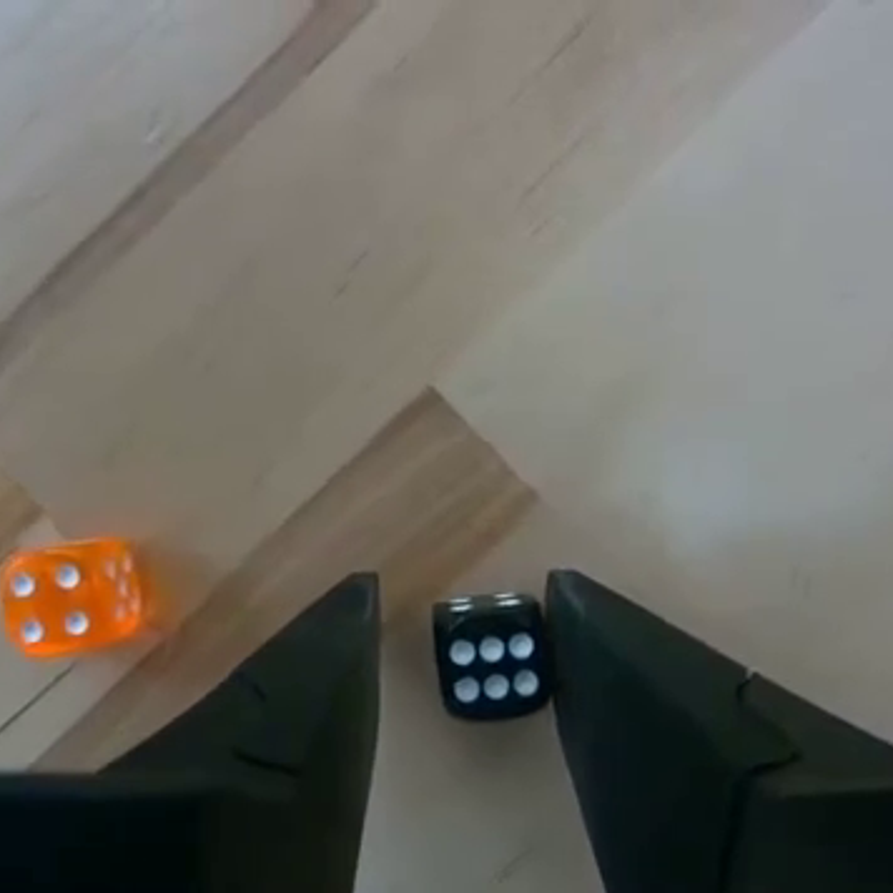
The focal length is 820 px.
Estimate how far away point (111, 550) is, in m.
0.110
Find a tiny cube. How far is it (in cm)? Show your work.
Pixel: (490, 635)
Edges: (485, 594), (500, 719)
Size in the image = √((500 − 485)² + (719 − 594)²) = 126 px
True size ≈ 1.5 cm
Distance from the camera = focal length × true size / size in the image = 820 × 1.5 / 126 = 9.8 cm
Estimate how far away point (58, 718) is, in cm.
11.6
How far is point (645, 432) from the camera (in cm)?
11.2
